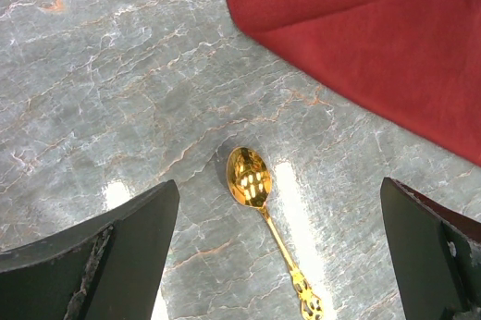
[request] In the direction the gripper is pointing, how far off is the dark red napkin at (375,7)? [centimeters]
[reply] About 29.9 cm.
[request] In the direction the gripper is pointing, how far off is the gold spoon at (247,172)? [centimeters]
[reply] About 10.9 cm.
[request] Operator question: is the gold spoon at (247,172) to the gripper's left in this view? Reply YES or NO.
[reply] YES
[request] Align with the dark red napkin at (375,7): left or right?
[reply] I'd say right.
